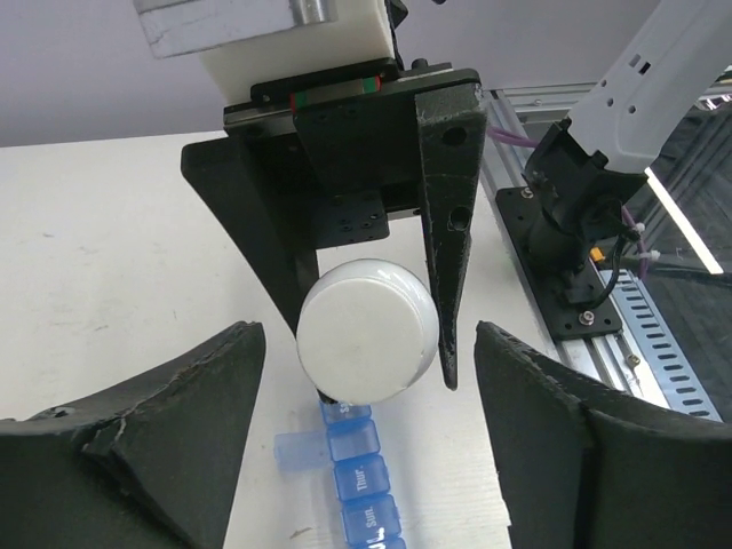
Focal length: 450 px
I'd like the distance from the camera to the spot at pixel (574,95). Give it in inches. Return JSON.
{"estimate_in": 25.8}
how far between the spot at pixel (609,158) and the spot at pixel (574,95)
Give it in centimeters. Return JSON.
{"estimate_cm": 38.8}
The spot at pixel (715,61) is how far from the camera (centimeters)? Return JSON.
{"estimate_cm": 29.0}
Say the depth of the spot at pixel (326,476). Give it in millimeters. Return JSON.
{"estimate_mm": 349}
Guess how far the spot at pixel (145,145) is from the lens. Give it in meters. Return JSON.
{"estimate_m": 0.575}
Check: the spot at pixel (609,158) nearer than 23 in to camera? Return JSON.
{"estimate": true}
